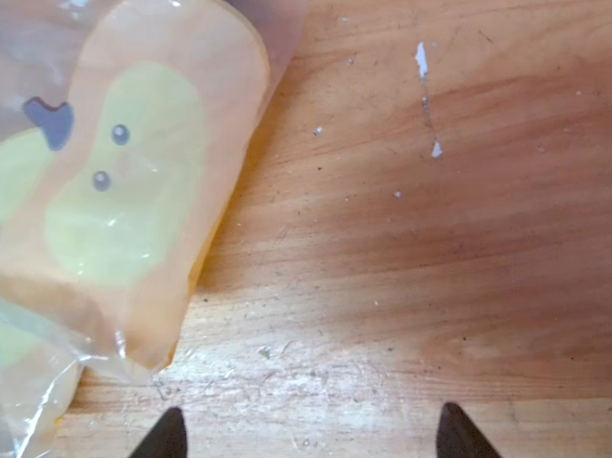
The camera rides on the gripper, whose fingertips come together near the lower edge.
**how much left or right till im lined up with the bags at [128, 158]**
left 0.072m

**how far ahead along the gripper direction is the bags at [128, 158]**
roughly 0.085m

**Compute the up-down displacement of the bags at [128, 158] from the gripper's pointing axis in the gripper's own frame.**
up 0.025m

